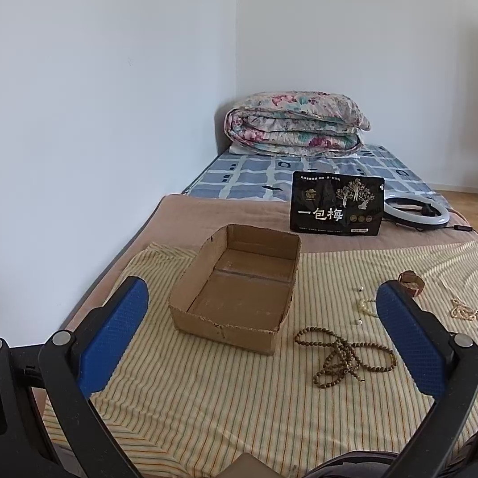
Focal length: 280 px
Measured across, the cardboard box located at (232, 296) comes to 18.8 centimeters.
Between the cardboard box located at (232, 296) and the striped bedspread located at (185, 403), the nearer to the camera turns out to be the striped bedspread.
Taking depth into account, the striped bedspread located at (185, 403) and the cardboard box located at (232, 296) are 21.5 centimeters apart.
